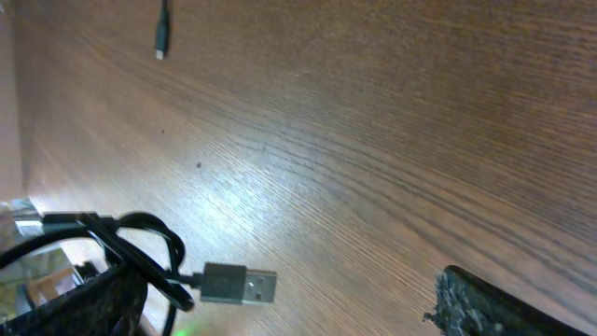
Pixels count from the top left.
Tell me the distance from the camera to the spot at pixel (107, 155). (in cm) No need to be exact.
38

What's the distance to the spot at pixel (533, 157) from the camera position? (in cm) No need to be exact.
12

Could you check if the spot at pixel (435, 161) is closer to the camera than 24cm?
Yes

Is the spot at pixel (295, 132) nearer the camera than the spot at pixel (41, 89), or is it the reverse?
spot at pixel (295, 132)

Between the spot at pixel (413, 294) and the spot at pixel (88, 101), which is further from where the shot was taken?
spot at pixel (88, 101)

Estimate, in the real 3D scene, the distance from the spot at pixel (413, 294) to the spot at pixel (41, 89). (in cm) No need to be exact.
64

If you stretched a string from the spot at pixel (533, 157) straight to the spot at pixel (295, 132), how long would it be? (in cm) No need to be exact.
12

